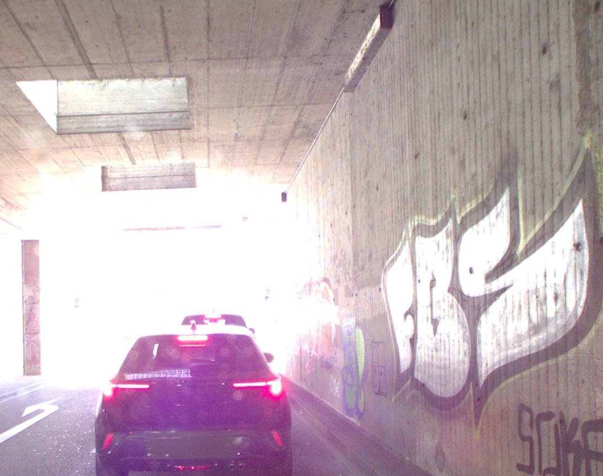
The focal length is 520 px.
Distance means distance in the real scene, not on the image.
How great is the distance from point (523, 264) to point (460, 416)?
4.72 feet

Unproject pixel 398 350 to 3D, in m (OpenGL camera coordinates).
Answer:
(1.01, -1.22, -5.82)

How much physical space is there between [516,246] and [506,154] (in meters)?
0.65

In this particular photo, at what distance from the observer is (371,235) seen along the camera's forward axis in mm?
6901

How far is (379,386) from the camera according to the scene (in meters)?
6.39

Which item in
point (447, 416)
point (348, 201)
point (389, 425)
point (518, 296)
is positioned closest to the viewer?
point (518, 296)

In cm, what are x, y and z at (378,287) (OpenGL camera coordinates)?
(89, -62, -656)

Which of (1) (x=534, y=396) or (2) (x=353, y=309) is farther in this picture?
(2) (x=353, y=309)

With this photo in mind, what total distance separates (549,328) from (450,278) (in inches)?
52.3

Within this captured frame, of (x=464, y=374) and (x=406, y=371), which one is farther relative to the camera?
(x=406, y=371)

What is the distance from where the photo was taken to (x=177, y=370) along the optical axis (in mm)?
4221

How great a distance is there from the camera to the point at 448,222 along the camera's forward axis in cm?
483

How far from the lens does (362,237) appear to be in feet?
24.0

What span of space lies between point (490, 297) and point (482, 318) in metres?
0.21

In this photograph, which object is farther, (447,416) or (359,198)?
(359,198)

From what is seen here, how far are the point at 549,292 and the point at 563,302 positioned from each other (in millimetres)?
133

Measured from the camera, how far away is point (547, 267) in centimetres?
347

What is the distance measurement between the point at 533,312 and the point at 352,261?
165 inches

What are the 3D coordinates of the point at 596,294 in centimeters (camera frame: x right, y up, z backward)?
(153, -33, -307)

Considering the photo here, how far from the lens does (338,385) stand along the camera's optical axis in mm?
8416

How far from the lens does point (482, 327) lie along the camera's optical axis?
4.20 meters

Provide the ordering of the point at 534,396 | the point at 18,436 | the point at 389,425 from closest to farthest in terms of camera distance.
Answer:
the point at 534,396
the point at 389,425
the point at 18,436

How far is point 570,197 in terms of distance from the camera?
331 cm
